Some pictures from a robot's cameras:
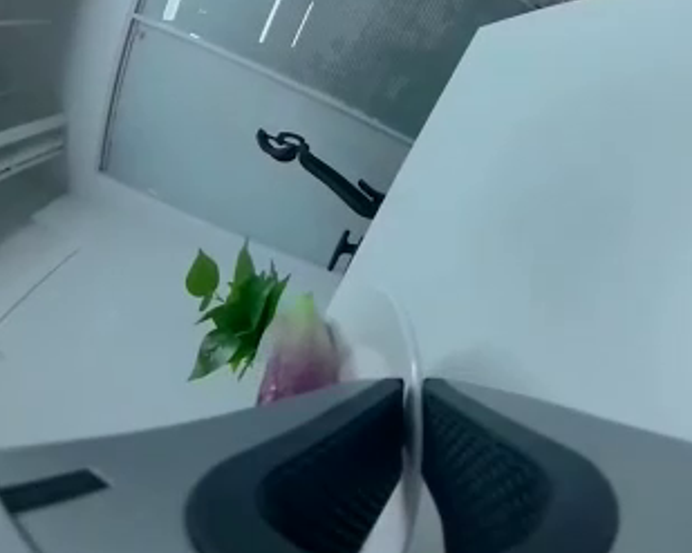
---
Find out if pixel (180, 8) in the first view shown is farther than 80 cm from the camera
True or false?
true

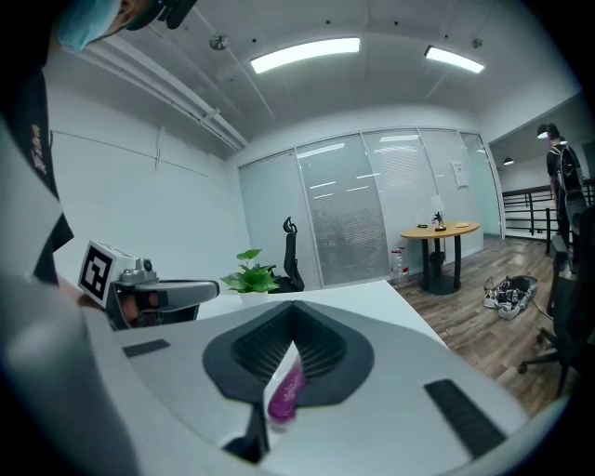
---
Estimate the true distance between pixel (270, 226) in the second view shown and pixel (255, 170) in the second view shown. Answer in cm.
Approximately 102 cm.

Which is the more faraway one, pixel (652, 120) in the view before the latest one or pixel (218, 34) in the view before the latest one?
Pixel (218, 34) in the view before the latest one is further.

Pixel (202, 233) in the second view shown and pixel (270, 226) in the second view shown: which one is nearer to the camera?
pixel (202, 233) in the second view shown

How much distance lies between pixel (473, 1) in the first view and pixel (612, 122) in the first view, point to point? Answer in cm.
About 198 cm, straight-line.

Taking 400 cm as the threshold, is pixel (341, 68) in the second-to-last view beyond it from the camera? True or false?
false

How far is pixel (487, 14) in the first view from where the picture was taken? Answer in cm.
140 cm, roughly.

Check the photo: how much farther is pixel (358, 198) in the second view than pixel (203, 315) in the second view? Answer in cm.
Something like 144 cm.

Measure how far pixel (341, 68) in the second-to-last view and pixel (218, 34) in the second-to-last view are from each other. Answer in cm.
Straight line: 75 cm.

